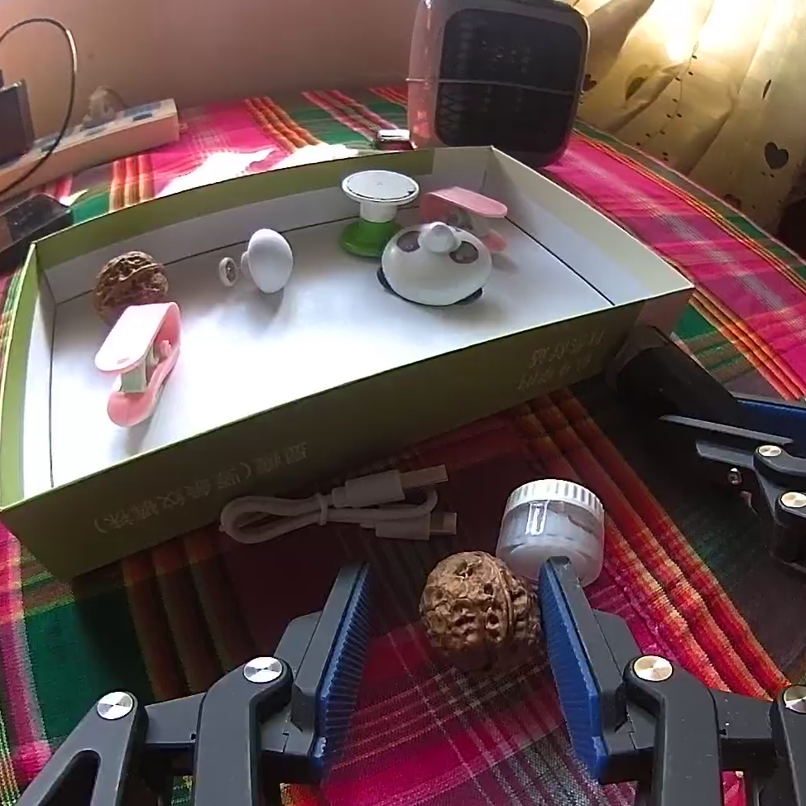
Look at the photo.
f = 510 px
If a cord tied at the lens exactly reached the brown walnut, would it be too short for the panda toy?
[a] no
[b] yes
b
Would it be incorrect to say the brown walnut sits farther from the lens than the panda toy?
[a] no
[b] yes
b
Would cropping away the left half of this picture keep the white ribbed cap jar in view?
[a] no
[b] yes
b
